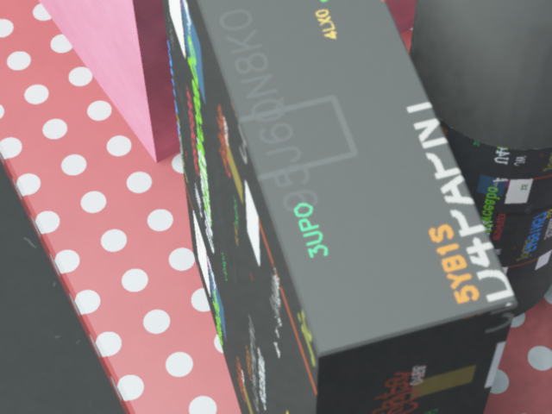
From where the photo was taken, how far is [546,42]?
1.574ft

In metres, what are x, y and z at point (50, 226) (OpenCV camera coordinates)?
(-0.117, 0.010, 0.701)

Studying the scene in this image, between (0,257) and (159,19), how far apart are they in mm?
847

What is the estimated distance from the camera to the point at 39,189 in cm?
71.3

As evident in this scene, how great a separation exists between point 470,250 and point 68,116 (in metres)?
0.408

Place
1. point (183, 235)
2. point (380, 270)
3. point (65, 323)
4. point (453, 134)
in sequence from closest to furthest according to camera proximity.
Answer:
1. point (380, 270)
2. point (453, 134)
3. point (183, 235)
4. point (65, 323)

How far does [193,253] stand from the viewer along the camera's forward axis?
688 mm

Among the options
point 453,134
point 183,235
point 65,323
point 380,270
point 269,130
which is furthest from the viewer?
point 65,323

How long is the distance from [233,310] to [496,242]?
12.7 centimetres

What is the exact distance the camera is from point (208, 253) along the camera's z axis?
0.603 meters

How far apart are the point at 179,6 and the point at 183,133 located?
0.376 ft

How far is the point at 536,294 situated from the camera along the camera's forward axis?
2.175 ft

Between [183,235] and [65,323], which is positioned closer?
[183,235]

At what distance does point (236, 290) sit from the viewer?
0.520 metres

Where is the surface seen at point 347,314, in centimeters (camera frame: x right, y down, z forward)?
(1.9, 2.9, 36.0)

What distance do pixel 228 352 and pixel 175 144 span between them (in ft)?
0.457

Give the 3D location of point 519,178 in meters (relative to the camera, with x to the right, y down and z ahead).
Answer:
(0.100, -0.012, 0.556)

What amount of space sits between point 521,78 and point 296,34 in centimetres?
12.3

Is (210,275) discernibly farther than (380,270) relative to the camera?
Yes

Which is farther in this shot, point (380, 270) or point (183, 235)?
point (183, 235)

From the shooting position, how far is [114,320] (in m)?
0.672

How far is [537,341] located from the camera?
0.664 meters

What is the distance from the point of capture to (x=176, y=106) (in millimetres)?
578
